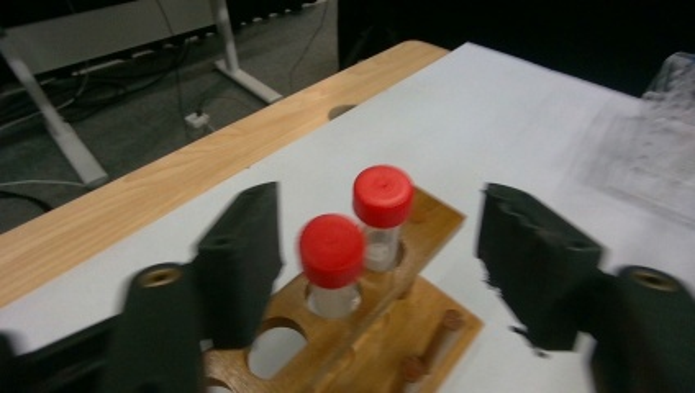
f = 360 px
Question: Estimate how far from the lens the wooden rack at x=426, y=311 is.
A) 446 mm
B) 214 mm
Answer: B

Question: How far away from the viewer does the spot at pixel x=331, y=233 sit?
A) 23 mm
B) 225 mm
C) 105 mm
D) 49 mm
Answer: C

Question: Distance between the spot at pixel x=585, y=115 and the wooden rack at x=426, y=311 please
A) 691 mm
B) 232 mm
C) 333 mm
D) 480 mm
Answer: C

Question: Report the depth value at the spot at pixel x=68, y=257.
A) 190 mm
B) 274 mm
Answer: B

